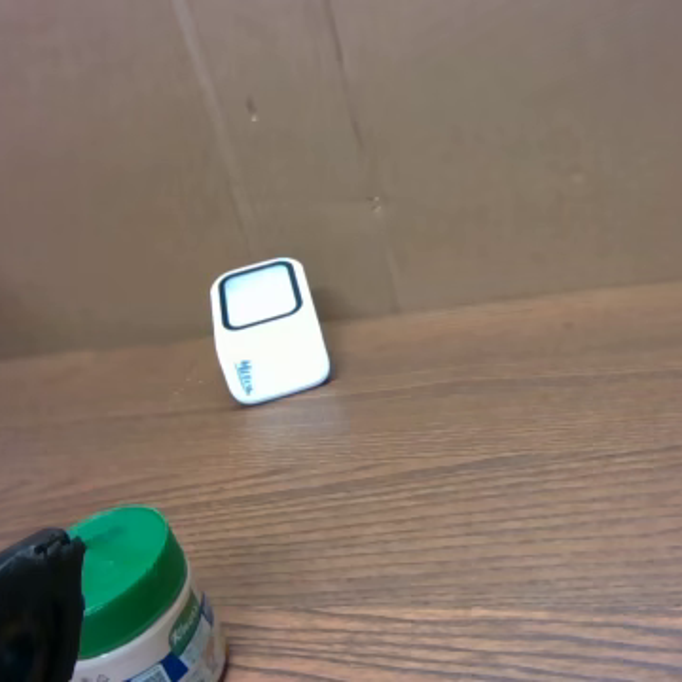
How far into the scene is the jar @ (152, 641), counting from the camera in mm? 255 mm.
Along the gripper's own up/down axis, how far is the jar @ (152, 641) from the gripper's pointing line in mm? 150 mm down.
How far to the side of the end effector does the jar @ (152, 641) lie in mm? 107 mm to the left.
